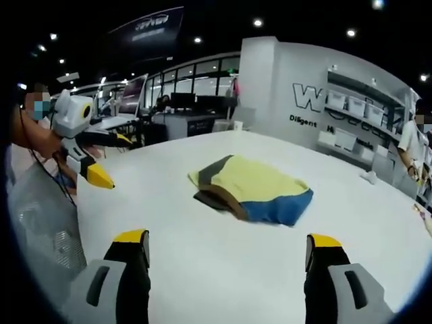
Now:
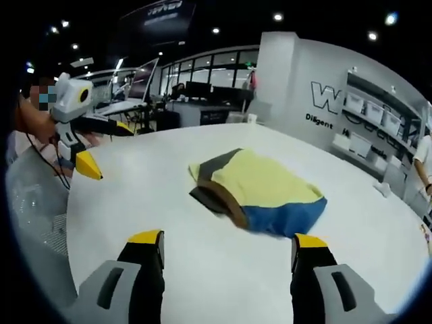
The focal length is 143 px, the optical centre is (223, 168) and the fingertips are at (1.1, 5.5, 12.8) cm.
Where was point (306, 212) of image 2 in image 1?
[295, 202]
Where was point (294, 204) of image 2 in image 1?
[284, 197]
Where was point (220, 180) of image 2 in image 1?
[219, 183]
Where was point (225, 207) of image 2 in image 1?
[226, 205]
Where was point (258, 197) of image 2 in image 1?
[253, 194]
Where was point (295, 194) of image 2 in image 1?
[285, 189]
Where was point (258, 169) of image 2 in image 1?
[250, 171]
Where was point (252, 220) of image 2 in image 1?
[250, 213]
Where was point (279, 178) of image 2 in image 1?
[269, 177]
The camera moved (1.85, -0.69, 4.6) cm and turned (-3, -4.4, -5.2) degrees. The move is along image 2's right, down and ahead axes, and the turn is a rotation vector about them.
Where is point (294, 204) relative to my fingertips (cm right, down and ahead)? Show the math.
Same point in image 1: (284, 197)
Lens distortion: too large to triangulate
Depth by eye ≈ 25.2 cm
Right of the camera ≈ 14.0 cm
Down from the camera ≈ 7.1 cm
Offset = (right, down, depth) − fingertips = (14.0, 7.1, 25.2) − (1.1, 5.5, 12.8) = (12.9, 1.6, 12.4) cm
Would the fingertips close on that exact spot? no
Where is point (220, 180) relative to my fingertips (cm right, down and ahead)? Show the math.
Same point in image 1: (219, 183)
Lens distortion: small
Without the rotation = (219, 183) rotated by (3, 4.4, 5.2) degrees = (229, 176)
Shift in x = 229 − 220 = 9 px, too small to triangulate
Depth by eye ≈ 27.2 cm
Right of the camera = (x − centre x) × depth ÷ focal length = (220 − 223) × 27.2 ÷ 143 = -0.6 cm
Down from the camera = (y − centre y) × depth ÷ focal length = (180 − 168) × 27.2 ÷ 143 = 2.3 cm
Offset = (right, down, depth) − fingertips = (-0.6, 2.3, 27.2) − (1.1, 5.5, 12.8) = (-1.7, -3.2, 14.4) cm
Would the fingertips close on that exact spot? no
